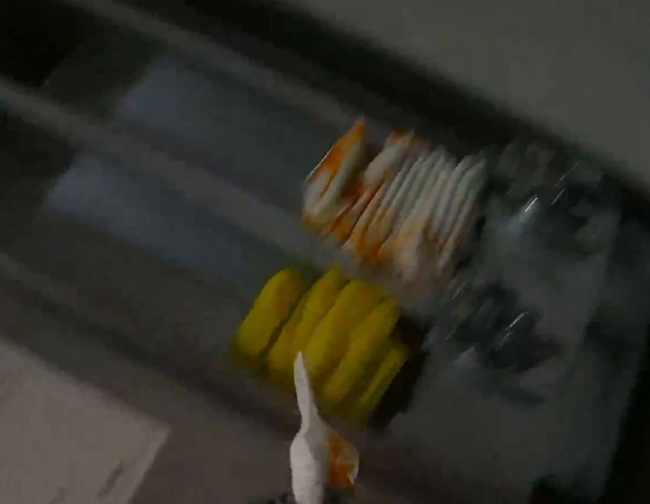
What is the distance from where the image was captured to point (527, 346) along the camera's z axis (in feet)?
1.154

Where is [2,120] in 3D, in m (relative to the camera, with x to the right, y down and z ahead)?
(-0.280, -0.121, 0.466)

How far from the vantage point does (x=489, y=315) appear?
0.360 m

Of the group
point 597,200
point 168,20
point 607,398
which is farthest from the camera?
point 168,20

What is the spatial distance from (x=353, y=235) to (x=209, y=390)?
0.464ft

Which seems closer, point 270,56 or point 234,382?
point 234,382

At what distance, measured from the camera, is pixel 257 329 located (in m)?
0.352

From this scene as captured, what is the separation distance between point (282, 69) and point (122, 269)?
20.6cm

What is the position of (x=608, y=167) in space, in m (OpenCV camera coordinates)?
(0.220, -0.069, 0.426)

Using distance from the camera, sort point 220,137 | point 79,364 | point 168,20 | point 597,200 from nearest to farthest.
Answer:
point 79,364, point 597,200, point 168,20, point 220,137

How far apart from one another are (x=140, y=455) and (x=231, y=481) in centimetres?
5.4

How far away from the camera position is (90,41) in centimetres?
49.7

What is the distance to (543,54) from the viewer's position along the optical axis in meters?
0.546

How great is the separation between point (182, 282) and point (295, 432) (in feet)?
0.588

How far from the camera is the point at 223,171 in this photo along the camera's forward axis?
19.53 inches

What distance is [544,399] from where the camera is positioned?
345 millimetres

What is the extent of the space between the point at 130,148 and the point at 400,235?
8.01 inches

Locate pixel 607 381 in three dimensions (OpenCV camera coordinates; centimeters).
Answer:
(20.3, 8.8, 37.5)

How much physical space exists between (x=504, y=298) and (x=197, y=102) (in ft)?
1.086

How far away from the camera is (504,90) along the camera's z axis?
517 millimetres

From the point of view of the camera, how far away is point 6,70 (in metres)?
0.485

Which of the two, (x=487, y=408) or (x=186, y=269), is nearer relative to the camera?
(x=487, y=408)

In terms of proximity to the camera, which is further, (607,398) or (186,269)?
(186,269)
